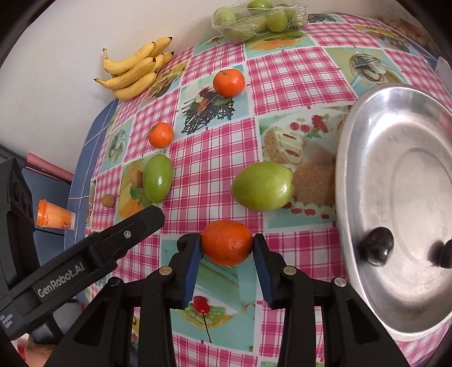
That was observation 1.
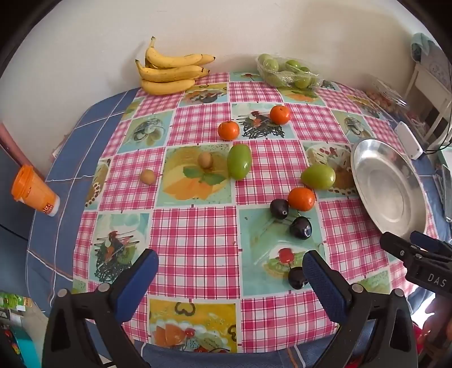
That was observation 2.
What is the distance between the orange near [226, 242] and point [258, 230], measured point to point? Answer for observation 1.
roughly 4.7 centimeters
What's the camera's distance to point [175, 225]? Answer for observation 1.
Roughly 18.9 centimeters from the viewpoint.
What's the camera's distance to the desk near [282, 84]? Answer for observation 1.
The camera is 17.4 centimeters from the desk near [282, 84].
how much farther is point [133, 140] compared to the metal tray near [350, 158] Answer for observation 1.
18.9 centimeters behind.
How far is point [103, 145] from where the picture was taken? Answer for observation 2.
Looks like 32.7 centimeters.
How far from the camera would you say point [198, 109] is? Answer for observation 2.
It's about 34.6 centimeters away.
